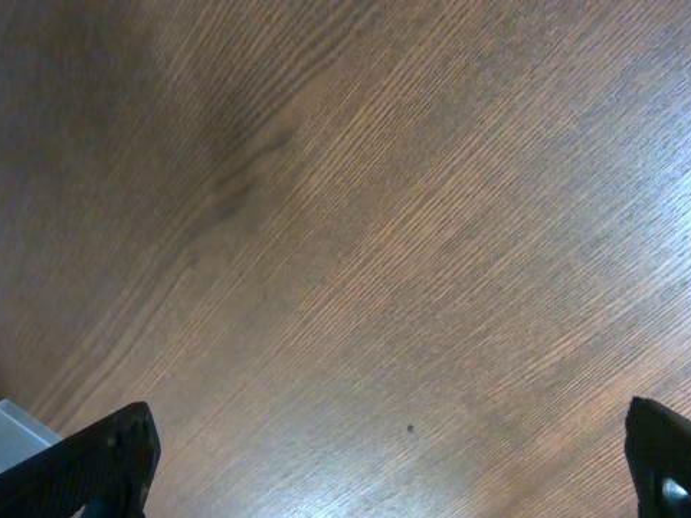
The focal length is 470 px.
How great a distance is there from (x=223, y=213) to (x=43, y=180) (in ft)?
0.392

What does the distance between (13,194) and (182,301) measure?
0.126 metres

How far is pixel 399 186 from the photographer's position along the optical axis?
0.789 ft

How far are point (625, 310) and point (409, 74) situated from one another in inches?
6.38

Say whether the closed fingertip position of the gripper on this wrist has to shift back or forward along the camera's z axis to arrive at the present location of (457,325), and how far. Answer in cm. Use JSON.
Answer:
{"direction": "forward", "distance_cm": 16.2}

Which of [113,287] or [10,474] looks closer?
[10,474]

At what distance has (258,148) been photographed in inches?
10.02

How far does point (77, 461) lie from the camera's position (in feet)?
0.258

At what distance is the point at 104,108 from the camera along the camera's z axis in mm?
271

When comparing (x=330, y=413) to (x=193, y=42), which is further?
(x=330, y=413)

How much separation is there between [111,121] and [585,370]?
0.298 m

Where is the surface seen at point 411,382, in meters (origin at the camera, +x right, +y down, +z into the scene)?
(0.039, 0.073, 0.275)

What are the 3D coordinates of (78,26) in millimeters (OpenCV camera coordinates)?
(-143, -125, 260)

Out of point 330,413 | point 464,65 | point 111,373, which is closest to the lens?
point 464,65

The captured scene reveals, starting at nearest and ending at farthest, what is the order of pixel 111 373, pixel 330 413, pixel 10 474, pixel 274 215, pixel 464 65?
pixel 10 474, pixel 464 65, pixel 274 215, pixel 330 413, pixel 111 373

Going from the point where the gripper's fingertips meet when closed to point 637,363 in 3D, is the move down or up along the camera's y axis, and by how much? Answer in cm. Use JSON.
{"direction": "down", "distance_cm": 2.1}

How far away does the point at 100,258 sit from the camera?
30.4cm

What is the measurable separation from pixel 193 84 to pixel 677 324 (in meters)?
0.281

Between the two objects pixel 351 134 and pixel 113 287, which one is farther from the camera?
pixel 113 287

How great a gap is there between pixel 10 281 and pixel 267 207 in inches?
7.79

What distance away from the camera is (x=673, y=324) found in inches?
8.88

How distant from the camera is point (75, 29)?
26.1 cm

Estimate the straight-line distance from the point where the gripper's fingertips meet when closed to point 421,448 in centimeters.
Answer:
21.4

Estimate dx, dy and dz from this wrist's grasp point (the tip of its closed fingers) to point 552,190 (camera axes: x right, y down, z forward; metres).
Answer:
(0.095, -0.068, 0.127)

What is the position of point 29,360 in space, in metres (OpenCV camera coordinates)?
(-0.225, 0.073, 0.349)

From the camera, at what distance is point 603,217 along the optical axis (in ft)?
0.719

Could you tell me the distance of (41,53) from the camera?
0.890 ft
